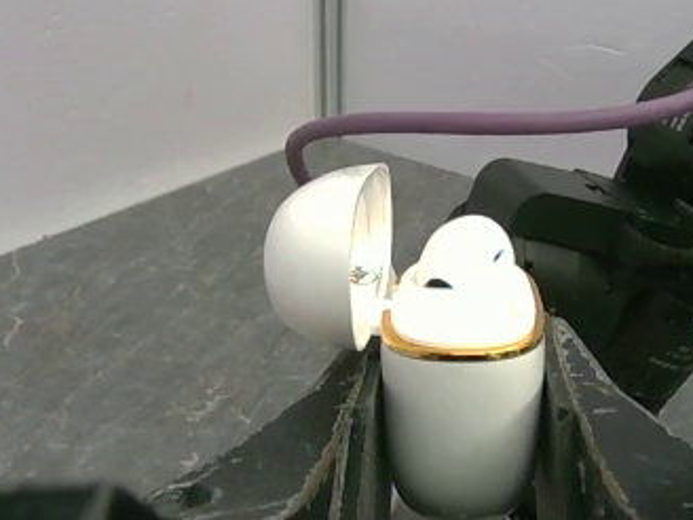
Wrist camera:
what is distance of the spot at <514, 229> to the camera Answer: Relative to the camera, the spot at <514, 229> sits at a depth of 10.8 in.
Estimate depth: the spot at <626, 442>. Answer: The spot at <626, 442> sits 3.5 in from the camera.
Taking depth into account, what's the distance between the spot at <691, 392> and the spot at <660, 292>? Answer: Going straight from the spot at <691, 392> to the spot at <660, 292> covers 12.9 in.
